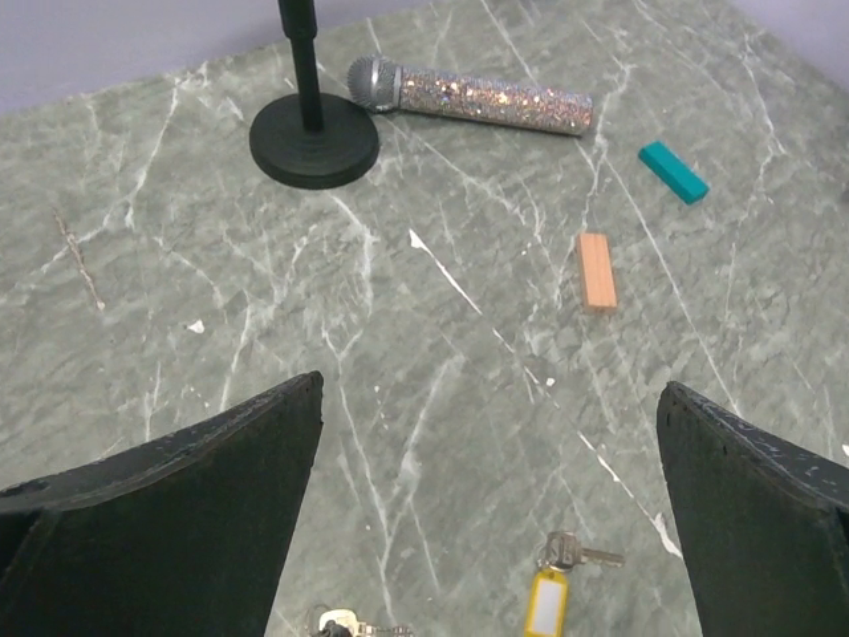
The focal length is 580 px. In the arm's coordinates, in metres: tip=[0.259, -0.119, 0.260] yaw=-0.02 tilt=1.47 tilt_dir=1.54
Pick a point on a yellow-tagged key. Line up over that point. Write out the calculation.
Yellow-tagged key: pixel (549, 583)
Spot straight below the gripper: (437, 567)
Error right in the image ≈ 0.071 m
Error up in the image ≈ -0.007 m
Image right, in the arm's axes = (cos(yaw), sin(yaw)) = (cos(-0.02), sin(-0.02)) = (1.000, -0.020)
Image up, in the arm's axes = (-sin(yaw), cos(yaw)) = (0.020, 1.000)
Move = error right × image right + error up × image up = 0.071 × (1.000, -0.020) + (-0.007) × (0.020, 1.000) = (0.071, -0.008) m
New position = tip + move = (0.259, -0.119) + (0.071, -0.008) = (0.330, -0.127) m
Length of the move = √(0.071² + (-0.008)²) = 0.071 m
Already lined up (within 0.02 m)? 0.071 ≥ 0.02, so no
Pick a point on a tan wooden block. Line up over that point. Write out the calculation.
Tan wooden block: pixel (601, 301)
Spot straight below the gripper: (437, 567)
Error right in the image ≈ 0.115 m
Error up in the image ≈ 0.202 m
Image right, in the arm's axes = (cos(yaw), sin(yaw)) = (cos(-0.02), sin(-0.02)) = (1.000, -0.020)
Image up, in the arm's axes = (-sin(yaw), cos(yaw)) = (0.020, 1.000)
Move = error right × image right + error up × image up = 0.115 × (1.000, -0.020) + 0.202 × (0.020, 1.000) = (0.119, 0.200) m
New position = tip + move = (0.259, -0.119) + (0.119, 0.200) = (0.378, 0.081) m
Length of the move = √(0.119² + 0.200²) = 0.233 m
Already lined up (within 0.02 m)? 0.233 ≥ 0.02, so no
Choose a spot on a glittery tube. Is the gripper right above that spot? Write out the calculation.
Glittery tube: pixel (437, 93)
Spot straight below the gripper: (437, 567)
Error right in the image ≈ -0.036 m
Error up in the image ≈ 0.400 m
Image right, in the arm's axes = (cos(yaw), sin(yaw)) = (cos(-0.02), sin(-0.02)) = (1.000, -0.020)
Image up, in the arm's axes = (-sin(yaw), cos(yaw)) = (0.020, 1.000)
Move = error right × image right + error up × image up = -0.036 × (1.000, -0.020) + 0.400 × (0.020, 1.000) = (-0.028, 0.401) m
New position = tip + move = (0.259, -0.119) + (-0.028, 0.401) = (0.231, 0.282) m
Length of the move = √((-0.028)² + 0.401²) = 0.402 m
Lined up (within 0.02 m)? 0.402 ≥ 0.02, so no
